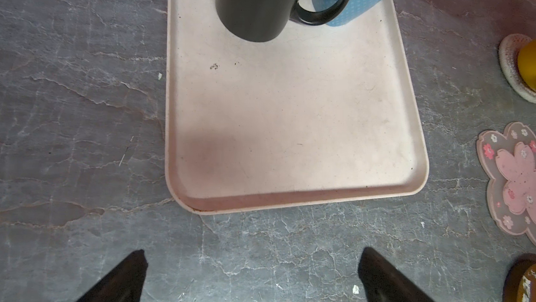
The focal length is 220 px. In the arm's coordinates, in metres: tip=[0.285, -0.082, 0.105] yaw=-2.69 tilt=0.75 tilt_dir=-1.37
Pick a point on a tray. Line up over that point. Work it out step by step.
Tray: pixel (292, 121)
Going straight down, the gripper lands at: (224, 231)
Gap right in the picture ≈ 0.066 m
Gap up in the picture ≈ 0.096 m
Picture right, in the arm's axes = (cos(yaw), sin(yaw)) = (cos(-2.69), sin(-2.69)) = (-0.900, -0.436)
Picture up, in the arm's axes = (-sin(yaw), cos(yaw)) = (0.436, -0.900)
Move = gap right * picture right + gap up * picture up = 0.066 * (-0.900, -0.436) + 0.096 * (0.436, -0.900) = (-0.018, -0.115) m
New position = tip + move = (0.285, -0.082) + (-0.018, -0.115) = (0.267, -0.197) m
Length of the move = sqrt((-0.018)^2 + (-0.115)^2) = 0.116 m
Lined up already (within 0.02 m)? 0.116 >= 0.02, so no
